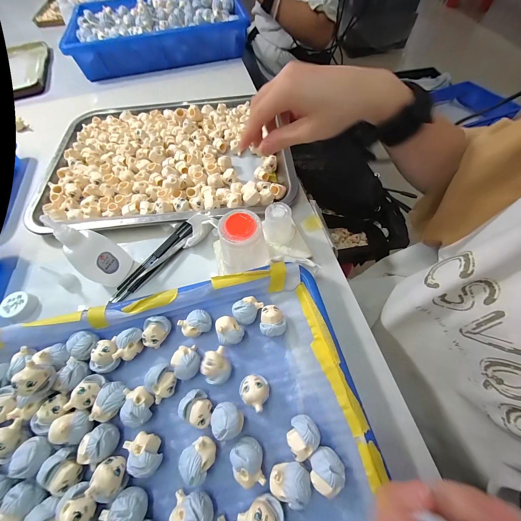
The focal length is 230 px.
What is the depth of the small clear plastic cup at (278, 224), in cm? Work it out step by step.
Edge pixels: (278, 202), (278, 245)
Actual span ≈ 5.0 cm
Span in the image = 245 - 202 = 43 px
Distance = focal length · actual span / span in the image = 230 · 5.0 / 43 = 26.7 cm
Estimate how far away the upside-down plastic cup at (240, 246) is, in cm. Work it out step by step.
Edge pixels: (242, 209), (242, 272)
Actual span ≈ 6.3 cm
Span in the image = 272 - 209 = 63 px
Distance = focal length · actual span / span in the image = 230 · 6.3 / 63 = 23.0 cm
